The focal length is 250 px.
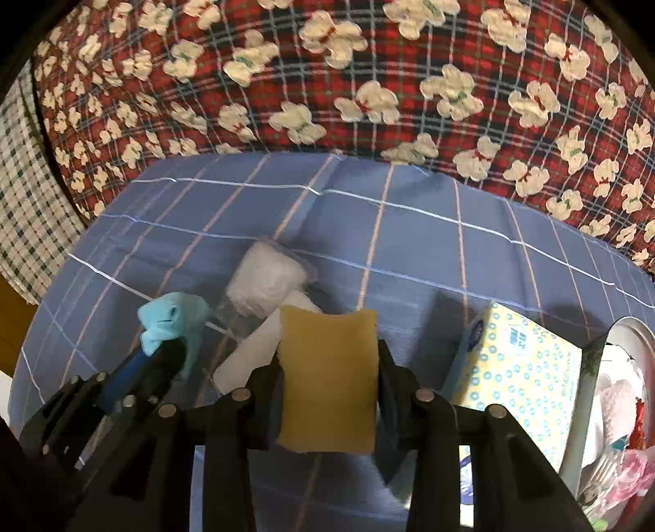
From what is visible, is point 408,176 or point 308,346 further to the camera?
point 408,176

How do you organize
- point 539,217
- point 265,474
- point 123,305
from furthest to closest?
point 539,217 > point 123,305 > point 265,474

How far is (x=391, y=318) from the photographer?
18.7 centimetres

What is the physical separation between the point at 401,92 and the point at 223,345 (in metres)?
0.312

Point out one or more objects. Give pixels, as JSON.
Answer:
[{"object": "green-and-white checked cloth", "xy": [29, 197]}]

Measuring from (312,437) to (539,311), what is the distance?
236mm

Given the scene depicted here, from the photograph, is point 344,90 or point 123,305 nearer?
point 123,305

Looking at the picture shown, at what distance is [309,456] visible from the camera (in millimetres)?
128

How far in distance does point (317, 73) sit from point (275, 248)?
213 millimetres

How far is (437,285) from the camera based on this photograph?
0.205 m

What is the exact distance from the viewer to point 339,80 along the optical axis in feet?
0.723

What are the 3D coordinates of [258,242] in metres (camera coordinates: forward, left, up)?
(0.225, 0.067, 0.037)

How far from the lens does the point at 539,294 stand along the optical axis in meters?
0.195

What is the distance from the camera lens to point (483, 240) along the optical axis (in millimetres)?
237

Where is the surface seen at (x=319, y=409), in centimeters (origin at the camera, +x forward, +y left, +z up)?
(8.9, 0.4, -5.0)

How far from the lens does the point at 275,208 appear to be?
0.853ft

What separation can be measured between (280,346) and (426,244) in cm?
18.3

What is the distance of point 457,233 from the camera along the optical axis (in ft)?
0.789
